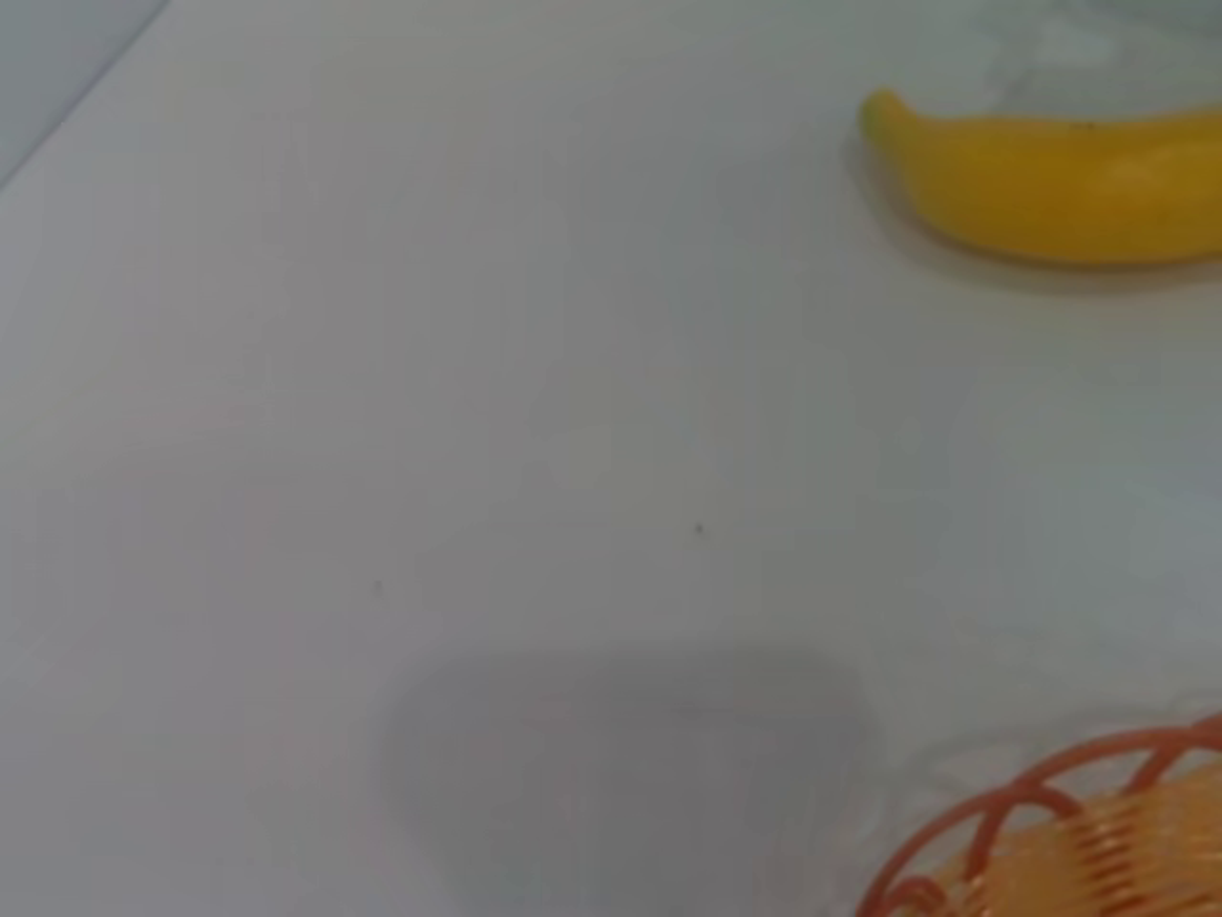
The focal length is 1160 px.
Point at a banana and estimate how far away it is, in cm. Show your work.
Pixel: (1072, 191)
Opposite edges: (1037, 258), (1044, 121)
Size in the image = √((1044 - 1037)² + (258 - 121)²) = 137 px
Actual size ≈ 3.8 cm
Distance = focal length · actual size / size in the image = 1160 · 3.8 / 137 = 32.2 cm
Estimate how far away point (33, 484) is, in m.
0.337
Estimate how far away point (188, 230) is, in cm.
39.7
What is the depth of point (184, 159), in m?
0.421
